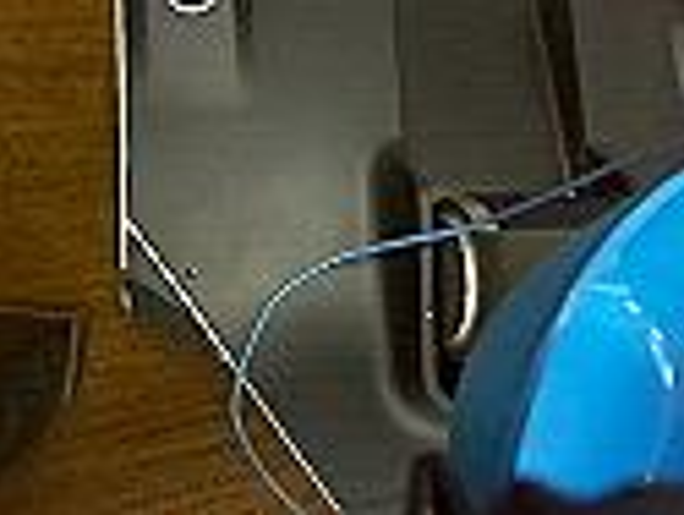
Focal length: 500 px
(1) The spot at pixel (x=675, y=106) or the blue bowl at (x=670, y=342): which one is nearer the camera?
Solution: The blue bowl at (x=670, y=342).
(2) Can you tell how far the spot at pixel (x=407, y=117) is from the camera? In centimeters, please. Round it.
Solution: 47 centimeters.
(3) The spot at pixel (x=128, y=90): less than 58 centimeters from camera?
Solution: Yes.
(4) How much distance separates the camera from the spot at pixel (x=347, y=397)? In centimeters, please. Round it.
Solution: 38 centimeters.
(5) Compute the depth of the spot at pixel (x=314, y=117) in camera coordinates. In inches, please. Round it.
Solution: 16 inches.
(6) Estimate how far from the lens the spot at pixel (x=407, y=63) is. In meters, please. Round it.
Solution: 0.48 meters.
